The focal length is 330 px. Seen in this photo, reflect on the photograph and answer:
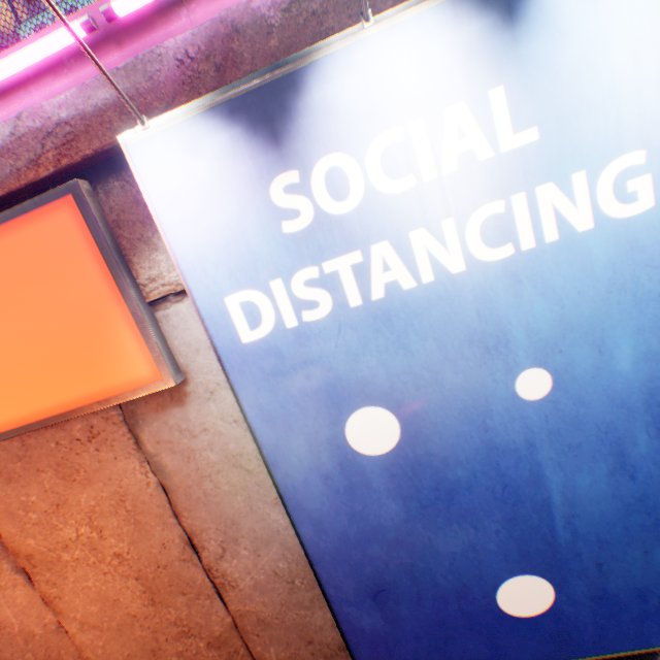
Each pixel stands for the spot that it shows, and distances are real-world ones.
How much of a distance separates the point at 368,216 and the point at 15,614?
578 centimetres

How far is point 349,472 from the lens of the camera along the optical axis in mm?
2201

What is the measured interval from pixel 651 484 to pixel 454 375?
1.44 metres

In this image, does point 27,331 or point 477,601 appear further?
point 27,331

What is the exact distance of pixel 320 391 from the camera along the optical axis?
207 cm

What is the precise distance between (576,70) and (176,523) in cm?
446

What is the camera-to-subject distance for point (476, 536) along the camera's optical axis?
2256mm

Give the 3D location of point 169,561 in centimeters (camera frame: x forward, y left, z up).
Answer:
(339, 165, -238)

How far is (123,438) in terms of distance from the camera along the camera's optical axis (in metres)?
3.08

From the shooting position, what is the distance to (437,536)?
2279 millimetres

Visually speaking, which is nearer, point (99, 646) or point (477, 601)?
point (477, 601)

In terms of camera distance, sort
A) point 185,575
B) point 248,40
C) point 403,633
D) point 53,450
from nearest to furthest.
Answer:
point 248,40
point 403,633
point 53,450
point 185,575

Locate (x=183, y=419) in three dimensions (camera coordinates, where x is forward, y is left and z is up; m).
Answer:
(2.96, 1.32, -0.80)

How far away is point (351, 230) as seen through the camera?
5.94 feet

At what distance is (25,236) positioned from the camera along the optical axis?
2.49 metres

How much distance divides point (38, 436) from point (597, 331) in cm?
457

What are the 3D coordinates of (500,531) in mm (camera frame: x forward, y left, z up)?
(2232, -1155, -1364)

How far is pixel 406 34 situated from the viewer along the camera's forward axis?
1.57 m

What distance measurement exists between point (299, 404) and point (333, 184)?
132cm

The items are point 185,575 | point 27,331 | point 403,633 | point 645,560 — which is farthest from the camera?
point 185,575

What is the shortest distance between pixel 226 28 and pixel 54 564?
204 inches

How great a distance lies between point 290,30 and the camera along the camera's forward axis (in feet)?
6.54

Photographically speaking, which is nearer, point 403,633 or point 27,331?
point 403,633
